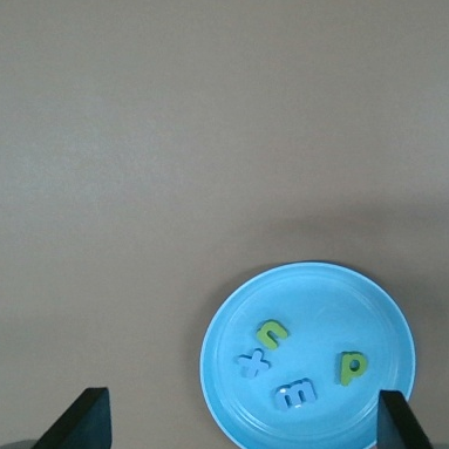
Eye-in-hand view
how far from the sky blue plate at 306,341 are the gripper tips right now
Measure in inches. Answer in JSON.
Answer: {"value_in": 11.0}
